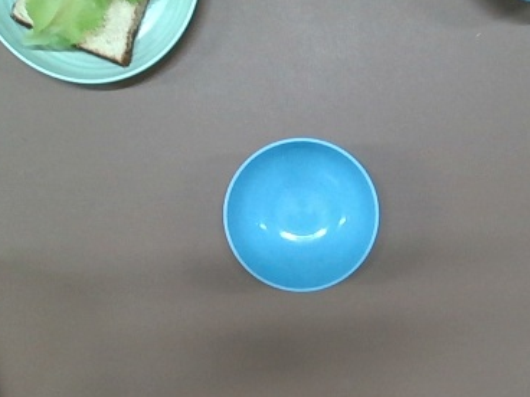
The span of the blue bowl located at (300, 209) from edge to edge is 135 mm.
